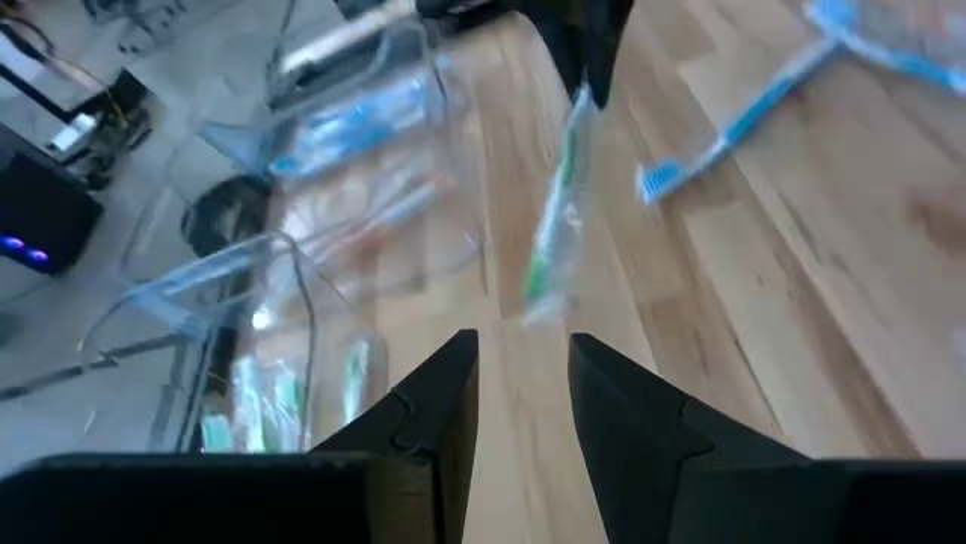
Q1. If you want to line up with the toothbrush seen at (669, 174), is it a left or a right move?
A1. With respect to the fingers, the toothbrush seen at (669, 174) is located on the right.

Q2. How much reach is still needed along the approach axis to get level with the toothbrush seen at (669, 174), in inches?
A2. Along the tool axis, the toothbrush seen at (669, 174) sits beyond the tool tip by 8.4 in.

